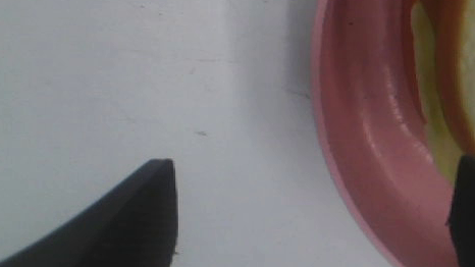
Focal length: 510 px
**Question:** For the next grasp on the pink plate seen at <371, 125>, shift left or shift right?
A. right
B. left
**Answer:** A

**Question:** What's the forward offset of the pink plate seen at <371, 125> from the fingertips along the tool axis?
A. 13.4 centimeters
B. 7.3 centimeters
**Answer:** B

